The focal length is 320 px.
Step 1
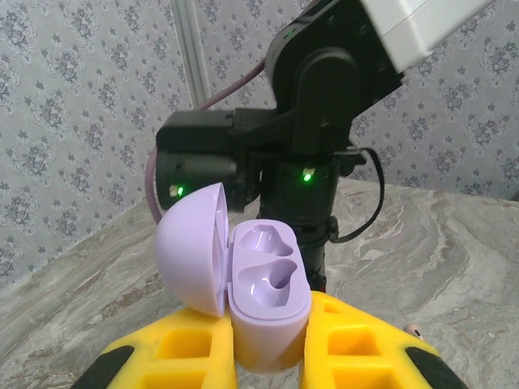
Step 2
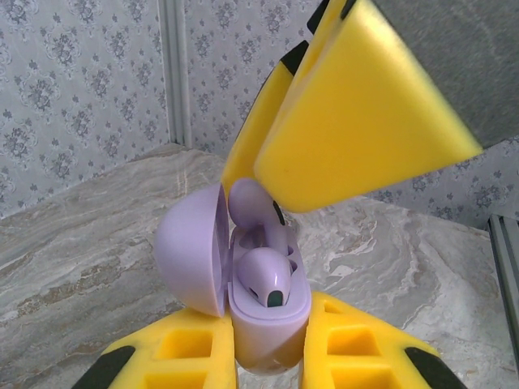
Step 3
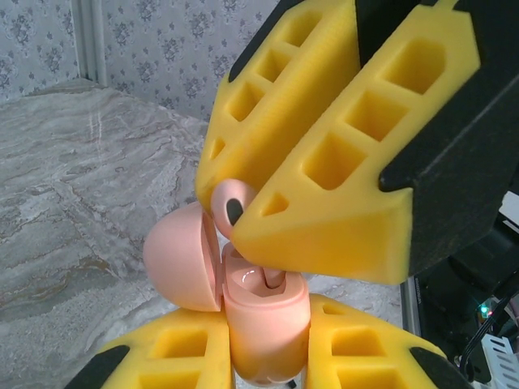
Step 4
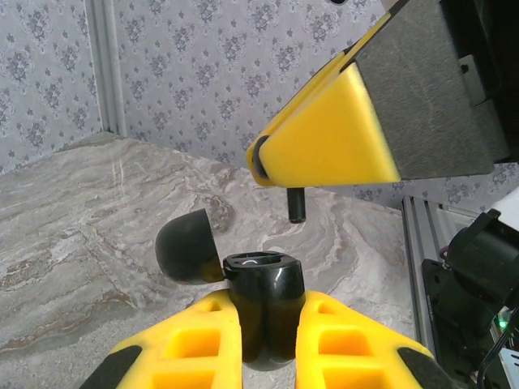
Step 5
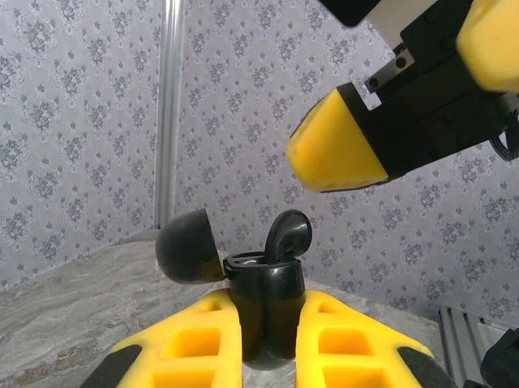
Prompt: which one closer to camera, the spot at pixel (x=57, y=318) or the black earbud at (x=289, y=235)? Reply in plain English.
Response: Between the spot at pixel (x=57, y=318) and the black earbud at (x=289, y=235), the one closer to the camera is the black earbud at (x=289, y=235).

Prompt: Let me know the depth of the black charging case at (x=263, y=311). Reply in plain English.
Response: The distance between the camera and the black charging case at (x=263, y=311) comes out to 0.088 m.

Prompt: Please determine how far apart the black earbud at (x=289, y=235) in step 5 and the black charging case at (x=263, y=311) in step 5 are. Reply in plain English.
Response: The segment joining the black earbud at (x=289, y=235) in step 5 and the black charging case at (x=263, y=311) in step 5 has a length of 0.025 m.

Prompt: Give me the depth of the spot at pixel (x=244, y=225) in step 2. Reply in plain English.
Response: The z-distance from the camera to the spot at pixel (x=244, y=225) in step 2 is 0.095 m.

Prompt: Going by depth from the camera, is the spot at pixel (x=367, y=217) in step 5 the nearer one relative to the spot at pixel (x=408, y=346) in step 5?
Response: no

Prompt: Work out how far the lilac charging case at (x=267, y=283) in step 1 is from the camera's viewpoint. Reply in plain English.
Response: In camera coordinates, the lilac charging case at (x=267, y=283) in step 1 has a depth of 0.078 m.

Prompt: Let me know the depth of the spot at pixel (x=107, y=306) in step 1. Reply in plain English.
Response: The depth of the spot at pixel (x=107, y=306) in step 1 is 0.448 m.

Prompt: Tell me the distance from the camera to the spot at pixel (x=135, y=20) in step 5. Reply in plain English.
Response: The camera sees the spot at pixel (x=135, y=20) in step 5 at a depth of 0.701 m.

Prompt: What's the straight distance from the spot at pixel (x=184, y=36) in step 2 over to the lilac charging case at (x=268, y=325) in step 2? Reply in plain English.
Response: The straight-line distance between the spot at pixel (x=184, y=36) in step 2 and the lilac charging case at (x=268, y=325) in step 2 is 0.784 m.

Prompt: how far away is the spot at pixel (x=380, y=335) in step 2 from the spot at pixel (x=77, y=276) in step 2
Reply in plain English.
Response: The Euclidean distance from the spot at pixel (x=77, y=276) in step 2 to the spot at pixel (x=380, y=335) in step 2 measures 0.428 m.

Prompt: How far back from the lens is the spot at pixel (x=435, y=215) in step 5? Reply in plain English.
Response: The distance between the camera and the spot at pixel (x=435, y=215) in step 5 comes out to 0.622 m.

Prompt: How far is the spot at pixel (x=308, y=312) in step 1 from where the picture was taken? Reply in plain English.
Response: From where the picture was taken, the spot at pixel (x=308, y=312) in step 1 is about 0.070 m away.

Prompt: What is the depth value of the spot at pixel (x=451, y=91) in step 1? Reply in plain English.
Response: The camera is separated from the spot at pixel (x=451, y=91) in step 1 by 0.564 m.

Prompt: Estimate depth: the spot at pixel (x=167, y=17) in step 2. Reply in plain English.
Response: The camera sees the spot at pixel (x=167, y=17) in step 2 at a depth of 0.700 m.

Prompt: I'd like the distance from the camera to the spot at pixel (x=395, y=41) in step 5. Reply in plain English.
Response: In camera coordinates, the spot at pixel (x=395, y=41) in step 5 has a depth of 0.153 m.

